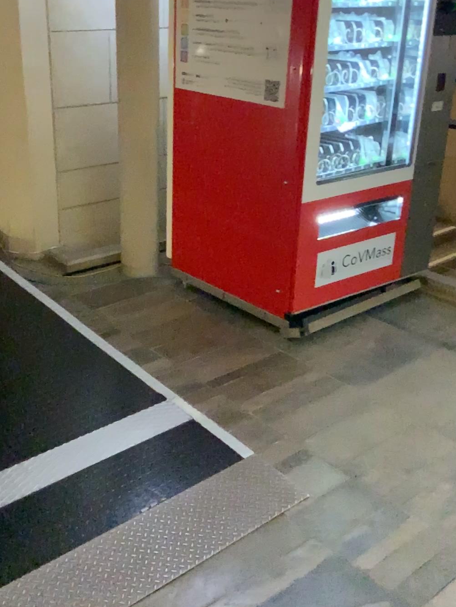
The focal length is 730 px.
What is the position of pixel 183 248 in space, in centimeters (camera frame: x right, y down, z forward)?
(-23, -28, 374)

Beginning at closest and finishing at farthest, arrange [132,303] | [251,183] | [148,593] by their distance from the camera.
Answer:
[148,593], [251,183], [132,303]

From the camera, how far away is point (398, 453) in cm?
260

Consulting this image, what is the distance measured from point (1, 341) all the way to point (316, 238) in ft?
4.78

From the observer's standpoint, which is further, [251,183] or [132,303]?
[132,303]

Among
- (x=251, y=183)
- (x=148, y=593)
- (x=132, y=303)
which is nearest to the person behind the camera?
(x=148, y=593)

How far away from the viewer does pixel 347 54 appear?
4.28m

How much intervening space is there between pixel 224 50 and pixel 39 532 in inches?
83.9

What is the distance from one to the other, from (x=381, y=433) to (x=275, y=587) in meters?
0.87

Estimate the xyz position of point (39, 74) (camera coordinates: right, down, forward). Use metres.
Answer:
(-1.01, -1.23, 3.78)

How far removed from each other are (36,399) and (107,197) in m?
1.93

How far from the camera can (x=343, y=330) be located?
3.46m

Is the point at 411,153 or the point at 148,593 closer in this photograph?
the point at 148,593

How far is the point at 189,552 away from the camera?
6.95ft

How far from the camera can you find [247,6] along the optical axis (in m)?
2.99

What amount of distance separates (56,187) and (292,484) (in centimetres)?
240

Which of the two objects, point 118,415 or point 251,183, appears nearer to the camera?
point 118,415

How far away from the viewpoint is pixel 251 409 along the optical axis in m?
2.82

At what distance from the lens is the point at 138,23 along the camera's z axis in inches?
140

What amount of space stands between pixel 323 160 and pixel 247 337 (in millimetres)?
883

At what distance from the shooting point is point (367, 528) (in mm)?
2251

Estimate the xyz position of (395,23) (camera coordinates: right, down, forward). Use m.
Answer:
(0.98, -1.64, 4.19)

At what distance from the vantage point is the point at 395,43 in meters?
4.19
